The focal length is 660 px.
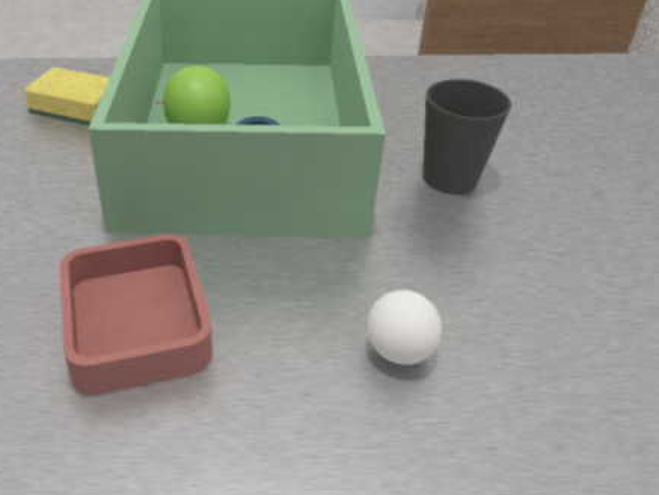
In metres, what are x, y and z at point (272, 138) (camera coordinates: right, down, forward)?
(-0.051, -0.096, 0.570)

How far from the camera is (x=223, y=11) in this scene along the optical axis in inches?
33.75

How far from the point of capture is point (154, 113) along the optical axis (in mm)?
795

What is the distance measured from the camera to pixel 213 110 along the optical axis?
0.711m

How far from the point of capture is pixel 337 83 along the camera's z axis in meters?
0.839

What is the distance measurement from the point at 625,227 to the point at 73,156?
0.591m

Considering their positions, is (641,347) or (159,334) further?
(641,347)

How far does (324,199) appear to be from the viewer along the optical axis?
0.620 m

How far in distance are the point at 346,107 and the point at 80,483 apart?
1.577 feet

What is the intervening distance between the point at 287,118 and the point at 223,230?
231 millimetres

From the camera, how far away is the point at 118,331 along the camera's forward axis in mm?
536

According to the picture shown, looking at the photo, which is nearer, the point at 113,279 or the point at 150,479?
the point at 150,479

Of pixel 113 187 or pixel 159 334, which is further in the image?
pixel 113 187

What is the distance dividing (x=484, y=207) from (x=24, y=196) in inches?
18.97

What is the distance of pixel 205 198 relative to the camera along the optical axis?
609mm

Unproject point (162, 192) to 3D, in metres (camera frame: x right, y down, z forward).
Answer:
(-0.157, -0.051, 0.600)

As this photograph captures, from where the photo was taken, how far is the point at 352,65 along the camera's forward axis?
2.308 ft
